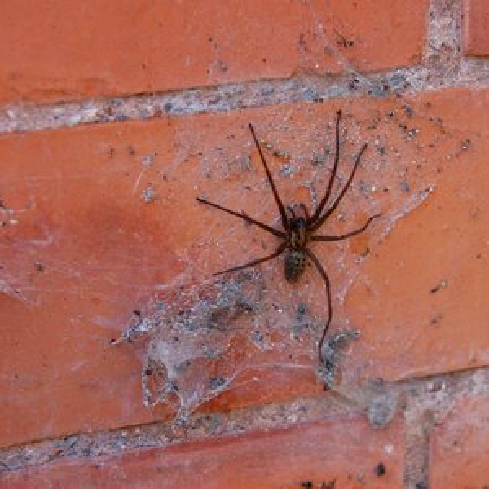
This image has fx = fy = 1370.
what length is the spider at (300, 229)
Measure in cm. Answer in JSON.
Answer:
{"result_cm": 5.4}
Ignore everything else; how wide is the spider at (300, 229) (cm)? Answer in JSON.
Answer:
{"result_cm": 3.7}
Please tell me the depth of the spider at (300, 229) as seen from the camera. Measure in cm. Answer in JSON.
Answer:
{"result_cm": 29.6}
